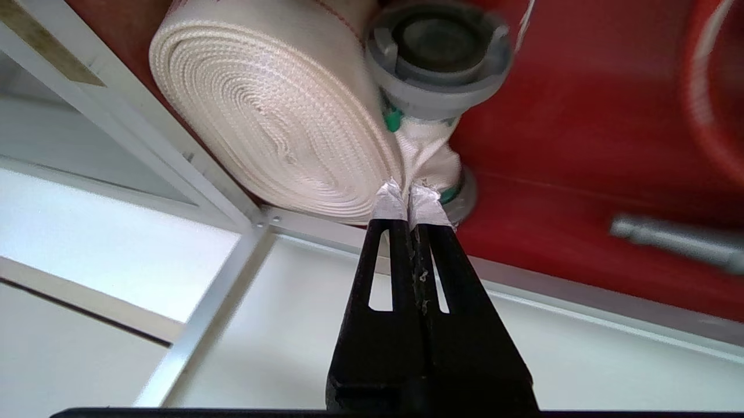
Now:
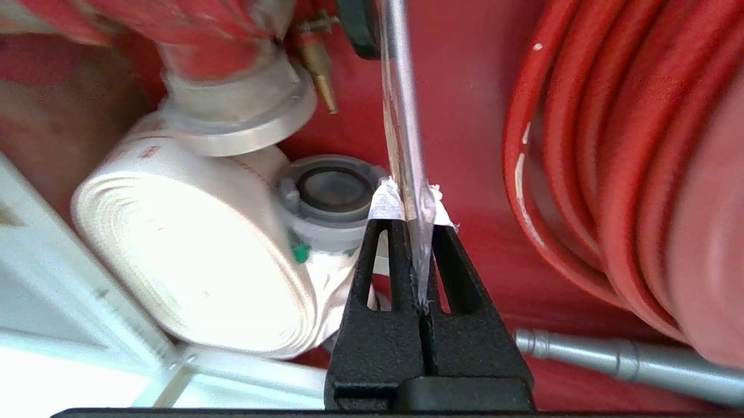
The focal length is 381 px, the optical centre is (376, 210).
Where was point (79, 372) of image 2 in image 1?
[177, 224]
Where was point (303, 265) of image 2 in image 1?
[395, 134]
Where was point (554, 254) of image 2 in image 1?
[719, 135]
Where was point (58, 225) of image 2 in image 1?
[136, 85]
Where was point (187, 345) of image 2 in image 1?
[271, 206]
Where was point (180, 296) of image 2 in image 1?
[262, 162]
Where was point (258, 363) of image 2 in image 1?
[338, 227]
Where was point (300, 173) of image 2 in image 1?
[396, 21]
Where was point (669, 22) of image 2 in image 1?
out of view
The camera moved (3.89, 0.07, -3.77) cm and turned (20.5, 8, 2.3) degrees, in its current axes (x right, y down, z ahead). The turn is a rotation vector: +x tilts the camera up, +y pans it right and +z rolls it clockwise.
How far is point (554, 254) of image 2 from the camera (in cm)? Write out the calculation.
Match in image 1: (719, 135)
Lens distortion: small
Corrected for the turn = (719, 135) rotated by (-20.5, -8, -2.3) degrees = (630, 262)
Disparity in x = 630 - 554 = 76 px
Pixels from centre = 630 - 376 = 254 px
Depth = (focal length · move right - pixels from centre · move ahead) / disparity = (381 · 3.89 - 254 · (-3.77)) / 76 = (1482.09 - (-957.58)) / 76 = 2439.67 / 76 = 32.1 cm
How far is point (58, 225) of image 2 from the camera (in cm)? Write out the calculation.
Match in image 1: (136, 85)
Lens distortion: small
Corrected for the turn = (136, 85) rotated by (-20.5, -8, -2.3) degrees = (66, 232)
Disparity in x = 66 - 58 = 8 px, too small to triangulate
Depth ≈ 30.4 cm
